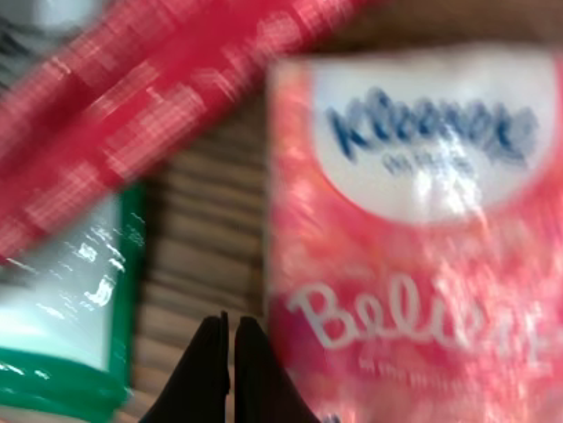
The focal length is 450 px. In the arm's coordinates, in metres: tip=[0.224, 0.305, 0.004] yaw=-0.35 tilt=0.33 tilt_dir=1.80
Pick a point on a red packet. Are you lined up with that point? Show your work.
Red packet: at (450, 151)
Going straight down, the gripper lands at: (241, 306)
Offset right in the picture ≈ 0.039 m
Offset up in the picture ≈ 0.042 m
Picture right, in the arm's axes = (cos(yaw), sin(yaw)) = (cos(-0.35), sin(-0.35)) = (0.939, -0.343)
Picture up, in the arm's axes = (-sin(yaw), cos(yaw)) = (0.343, 0.939)
Move = offset right · picture right + offset up · picture up = 0.039 · (0.939, -0.343) + 0.042 · (0.343, 0.939) = (0.051, 0.026) m
Goal = tip + move = (0.224, 0.305) + (0.051, 0.026) = (0.275, 0.331) m
Length of the move = √(0.051² + 0.026²) = 0.057 m
Lined up (within 0.02 m)? 0.057 ≥ 0.02, so no
